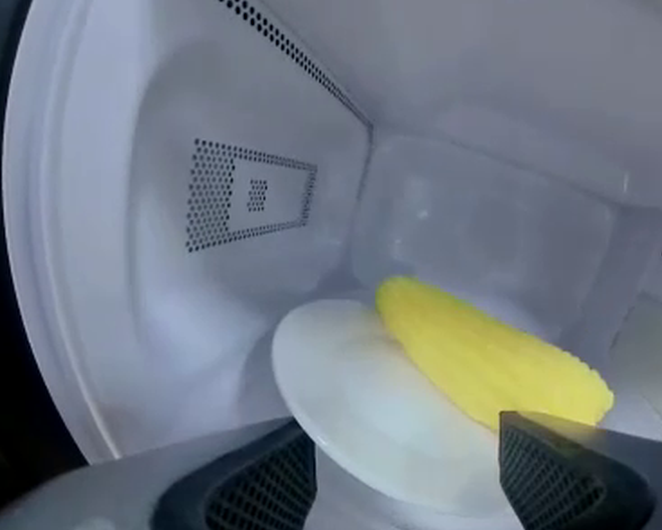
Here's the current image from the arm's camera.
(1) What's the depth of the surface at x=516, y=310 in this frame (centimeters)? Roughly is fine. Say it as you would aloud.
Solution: twenty-four centimetres
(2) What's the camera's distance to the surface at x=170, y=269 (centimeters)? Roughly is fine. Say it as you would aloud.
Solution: twelve centimetres
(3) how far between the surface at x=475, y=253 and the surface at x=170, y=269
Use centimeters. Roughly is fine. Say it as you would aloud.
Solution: twenty-five centimetres
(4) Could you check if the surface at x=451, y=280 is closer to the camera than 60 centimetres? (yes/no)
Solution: yes
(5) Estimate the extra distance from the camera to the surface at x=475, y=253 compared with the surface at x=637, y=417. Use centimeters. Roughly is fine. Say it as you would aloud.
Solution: fifteen centimetres
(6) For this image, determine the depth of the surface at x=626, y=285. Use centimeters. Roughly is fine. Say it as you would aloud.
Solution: fifteen centimetres
